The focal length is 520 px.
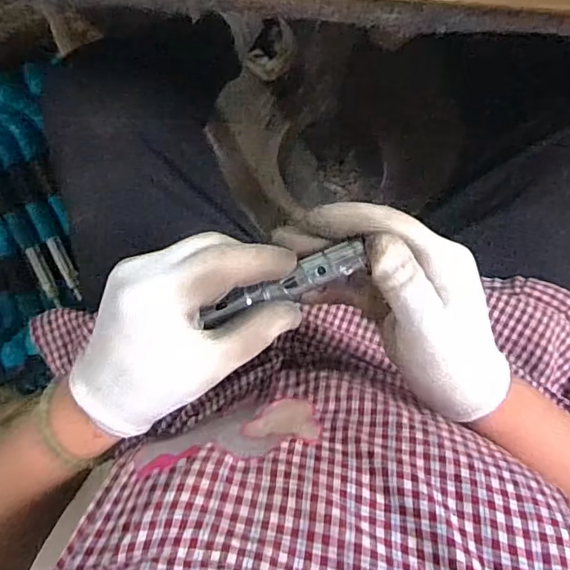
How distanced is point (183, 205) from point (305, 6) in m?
0.23

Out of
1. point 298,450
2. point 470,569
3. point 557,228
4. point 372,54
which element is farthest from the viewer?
point 372,54

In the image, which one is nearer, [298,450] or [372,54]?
[298,450]

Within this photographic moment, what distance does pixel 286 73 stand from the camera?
0.89m

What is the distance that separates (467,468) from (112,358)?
0.614ft

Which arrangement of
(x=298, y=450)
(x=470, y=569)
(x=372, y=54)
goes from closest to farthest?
(x=470, y=569)
(x=298, y=450)
(x=372, y=54)

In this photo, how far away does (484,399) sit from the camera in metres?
0.29

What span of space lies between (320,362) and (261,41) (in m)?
0.60

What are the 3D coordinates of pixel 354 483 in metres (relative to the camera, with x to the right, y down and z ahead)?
(0.034, 0.099, 0.261)

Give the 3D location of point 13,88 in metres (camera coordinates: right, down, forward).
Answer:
(-0.367, -0.266, 0.709)

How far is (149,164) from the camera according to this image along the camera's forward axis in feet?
1.57

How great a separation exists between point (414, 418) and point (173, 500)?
0.447 ft

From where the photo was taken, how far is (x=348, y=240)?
0.29 meters

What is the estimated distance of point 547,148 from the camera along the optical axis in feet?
1.55

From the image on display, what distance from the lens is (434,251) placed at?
28.3cm

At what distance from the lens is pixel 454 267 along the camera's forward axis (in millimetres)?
283

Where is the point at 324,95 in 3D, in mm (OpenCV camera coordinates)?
(68, -324, 896)

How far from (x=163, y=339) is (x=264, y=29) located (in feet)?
2.24

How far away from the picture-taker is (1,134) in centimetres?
76.8

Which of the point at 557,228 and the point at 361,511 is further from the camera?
the point at 557,228

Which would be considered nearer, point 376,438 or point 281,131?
point 376,438

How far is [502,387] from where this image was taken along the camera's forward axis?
29.6 centimetres
